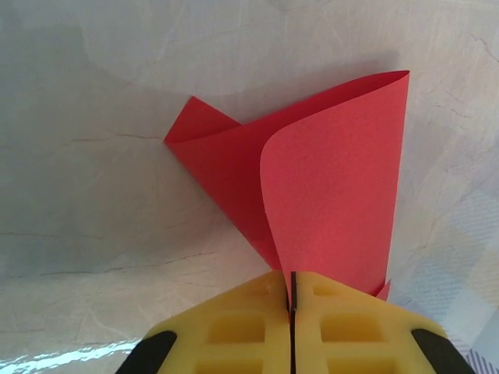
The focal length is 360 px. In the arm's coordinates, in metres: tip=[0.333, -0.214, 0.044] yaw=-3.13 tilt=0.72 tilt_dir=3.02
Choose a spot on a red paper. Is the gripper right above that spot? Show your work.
Red paper: at (303, 176)
Spot straight below the gripper: (235, 238)
Error right in the image: about 0.018 m
Error up in the image: about 0.020 m
Image right, in the arm's axes = (cos(yaw), sin(yaw)) = (cos(-3.13), sin(-3.13)) = (-1.000, -0.012)
Image up, in the arm's axes = (-sin(yaw), cos(yaw)) = (0.012, -1.000)
Move = error right * image right + error up * image up = 0.018 * (-1.000, -0.012) + 0.020 * (0.012, -1.000) = (-0.018, -0.020) m
Target = tip + move = (0.333, -0.214) + (-0.018, -0.020) = (0.315, -0.234) m
Distance to move = sqrt((-0.018)^2 + (-0.020)^2) = 0.027 m
Lined up (within 0.02 m)? 0.027 >= 0.02, so no
